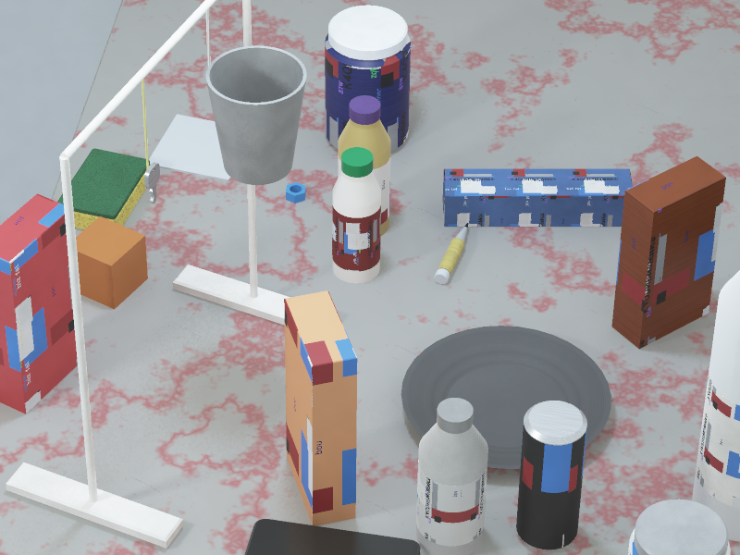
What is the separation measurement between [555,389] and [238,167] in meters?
0.375

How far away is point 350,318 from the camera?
2388 mm

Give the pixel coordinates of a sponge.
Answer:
(106, 187)

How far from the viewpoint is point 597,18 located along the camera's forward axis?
277.5 centimetres

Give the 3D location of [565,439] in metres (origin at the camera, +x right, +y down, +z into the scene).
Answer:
(0.161, 0.134, 2.074)

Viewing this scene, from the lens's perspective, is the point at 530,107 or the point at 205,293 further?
the point at 530,107

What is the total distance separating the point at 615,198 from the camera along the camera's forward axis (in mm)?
2474

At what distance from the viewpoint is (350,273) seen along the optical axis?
2.420 metres

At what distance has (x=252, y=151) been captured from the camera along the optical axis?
7.025 feet

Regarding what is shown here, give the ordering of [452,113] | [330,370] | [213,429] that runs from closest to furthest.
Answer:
[330,370] → [213,429] → [452,113]

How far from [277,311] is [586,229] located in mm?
334

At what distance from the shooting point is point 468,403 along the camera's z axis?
2085mm

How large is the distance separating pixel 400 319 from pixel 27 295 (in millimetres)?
375

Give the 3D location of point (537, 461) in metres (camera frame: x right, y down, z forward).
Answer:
(0.140, 0.153, 2.091)

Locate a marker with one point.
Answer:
(450, 257)

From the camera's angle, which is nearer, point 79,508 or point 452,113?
point 79,508

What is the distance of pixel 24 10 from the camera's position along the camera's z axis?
13.854ft

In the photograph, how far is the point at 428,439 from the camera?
82.54 inches

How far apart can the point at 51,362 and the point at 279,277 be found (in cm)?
26.0
